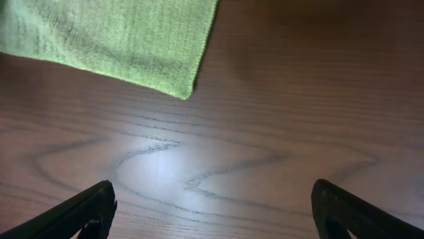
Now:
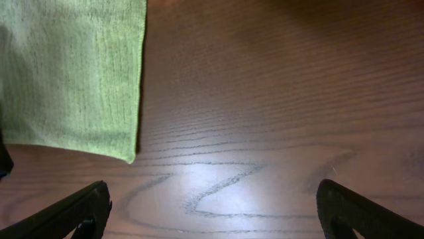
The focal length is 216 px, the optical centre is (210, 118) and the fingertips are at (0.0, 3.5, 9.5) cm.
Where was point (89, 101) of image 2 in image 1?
[142, 14]
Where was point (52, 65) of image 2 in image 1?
out of view
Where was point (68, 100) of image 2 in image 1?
[111, 10]
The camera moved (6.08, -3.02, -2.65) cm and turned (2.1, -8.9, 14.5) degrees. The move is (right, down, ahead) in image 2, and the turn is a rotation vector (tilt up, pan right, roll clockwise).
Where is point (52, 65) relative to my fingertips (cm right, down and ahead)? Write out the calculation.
In image 1: out of view, so can't triangulate
Depth ≈ 25.4 cm
Right of the camera ≈ -18.9 cm
Down from the camera ≈ -6.3 cm
Offset = (right, down, depth) − fingertips = (-18.9, -6.3, 25.4) − (0.0, 3.5, 9.5) = (-18.9, -9.8, 15.9) cm
If I closed now, would that point be between the fingertips? no
